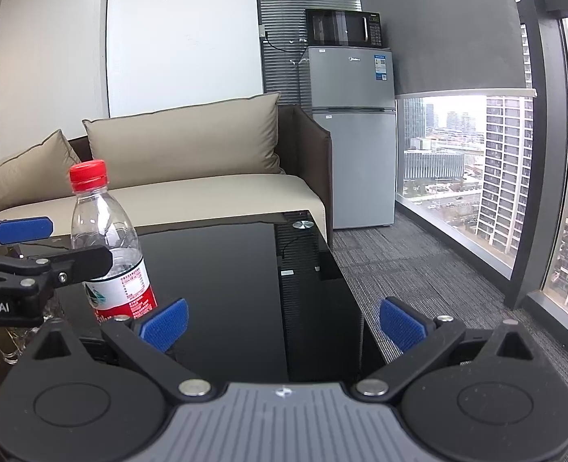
The extra depth of the surface at [172, 195] over the surface at [135, 270] is 804 millimetres.
Of the surface at [220, 253] and the surface at [301, 70], the one nearer the lens is the surface at [220, 253].
Between the surface at [358, 254] and the surface at [277, 254], the one that comes first in depth is the surface at [277, 254].
The surface at [39, 198] has a depth from the camera of 1193 millimetres.
Measured in 3D, the distance from the surface at [39, 198] to the surface at [358, 254] is 1698 millimetres.
distance from the surface at [172, 195] to the surface at [135, 270] is roughly 866 millimetres
